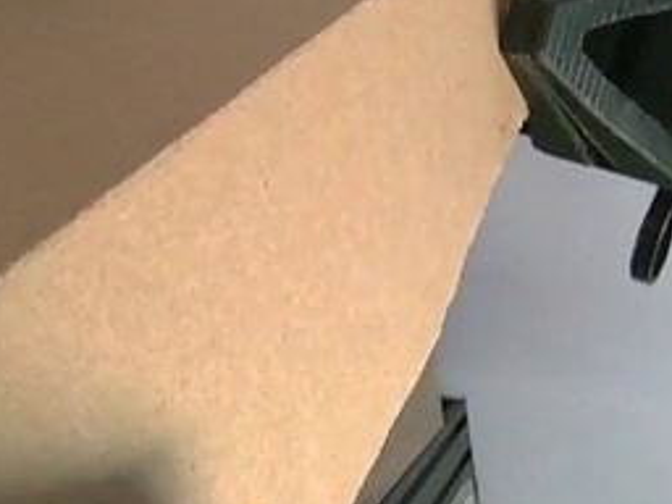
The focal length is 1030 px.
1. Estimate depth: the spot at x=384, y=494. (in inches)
About 27.5 in.
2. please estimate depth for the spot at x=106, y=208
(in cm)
About 9.6 cm.
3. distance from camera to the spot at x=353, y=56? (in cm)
About 15.9 cm.
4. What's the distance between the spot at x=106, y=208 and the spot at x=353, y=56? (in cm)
About 7.2 cm.
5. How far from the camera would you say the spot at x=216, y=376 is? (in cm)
About 11.2 cm.
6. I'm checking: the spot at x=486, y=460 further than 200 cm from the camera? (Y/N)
N.
